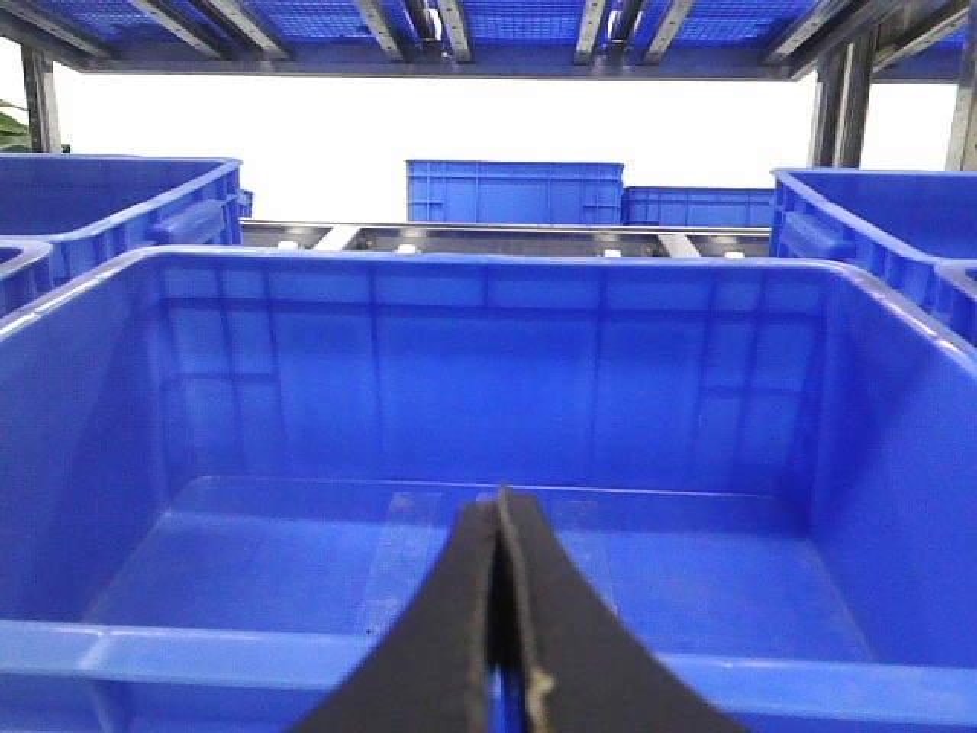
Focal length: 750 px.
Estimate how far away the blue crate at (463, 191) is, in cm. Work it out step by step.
True size ≈ 42.4 cm
Opposite edges: (407, 190), (620, 194)
Size in the image = √((620 - 407)² + (194 - 190)²) = 213 px
Depth = focal length × true size / size in the image = 750 × 42.4 / 213 = 149.3 cm
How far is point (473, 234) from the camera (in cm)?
113.6
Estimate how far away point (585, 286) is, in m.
0.450
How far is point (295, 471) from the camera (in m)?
0.509
